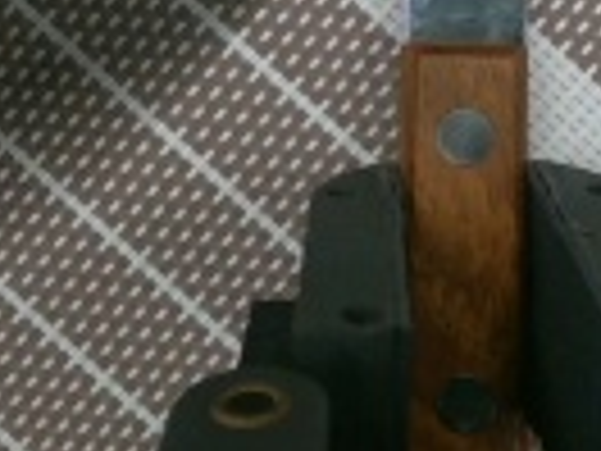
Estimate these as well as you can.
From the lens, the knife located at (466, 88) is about 9.2cm away.
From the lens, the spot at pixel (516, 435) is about 9.3cm away.
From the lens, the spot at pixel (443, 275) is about 9.3cm away.
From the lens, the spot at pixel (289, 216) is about 11.7cm away.
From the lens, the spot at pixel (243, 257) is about 11.8cm away.
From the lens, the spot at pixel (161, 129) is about 11.7cm away.
